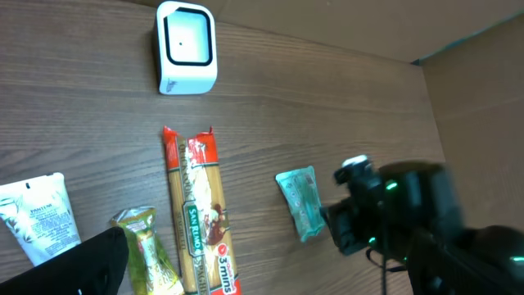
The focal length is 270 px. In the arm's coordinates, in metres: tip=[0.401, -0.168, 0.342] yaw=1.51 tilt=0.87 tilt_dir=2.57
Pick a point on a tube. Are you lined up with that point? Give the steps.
Tube: at (37, 217)
Going straight down, the gripper lands at: (146, 226)
Offset right in the image ≈ -0.117 m
Offset up in the image ≈ 0.008 m
Image right, in the arm's axes = (cos(yaw), sin(yaw)) = (cos(1.51), sin(1.51)) = (0.061, 0.998)
Image up, in the arm's axes = (-sin(yaw), cos(yaw)) = (-0.998, 0.061)
Move = offset right × image right + offset up × image up = -0.117 × (0.061, 0.998) + 0.008 × (-0.998, 0.061) = (-0.015, -0.116) m
New position = tip + move = (0.401, -0.168) + (-0.015, -0.116) = (0.386, -0.284) m
Distance to move = √((-0.015)² + (-0.116)²) = 0.117 m
Lined up (within 0.02 m)? 0.117 ≥ 0.02, so no
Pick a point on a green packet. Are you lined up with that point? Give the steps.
Green packet: at (155, 281)
Going straight down, the gripper lands at: (146, 226)
Offset right in the image ≈ 0.019 m
Offset up in the image ≈ -0.067 m
Image right, in the arm's axes = (cos(yaw), sin(yaw)) = (cos(1.51), sin(1.51)) = (0.061, 0.998)
Image up, in the arm's axes = (-sin(yaw), cos(yaw)) = (-0.998, 0.061)
Move = offset right × image right + offset up × image up = 0.019 × (0.061, 0.998) + (-0.067) × (-0.998, 0.061) = (0.068, 0.015) m
New position = tip + move = (0.401, -0.168) + (0.068, 0.015) = (0.469, -0.153) m
Distance to move = √(0.068² + 0.015²) = 0.070 m
Lined up (within 0.02 m)? 0.070 ≥ 0.02, so no
